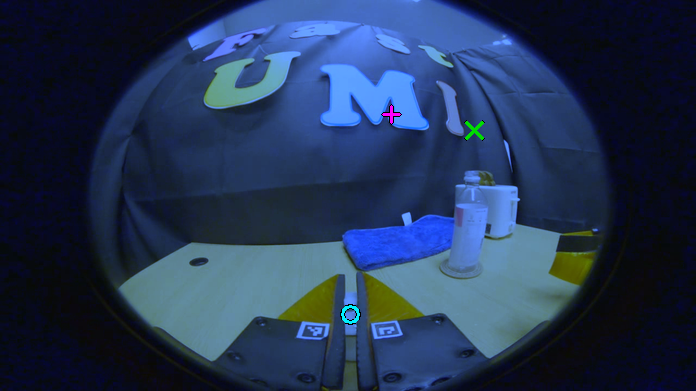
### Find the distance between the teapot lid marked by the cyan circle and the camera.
8.0 centimeters

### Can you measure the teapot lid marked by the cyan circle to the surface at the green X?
90.1 centimeters

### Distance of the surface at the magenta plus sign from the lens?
49.9 centimeters

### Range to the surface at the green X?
59.1 centimeters

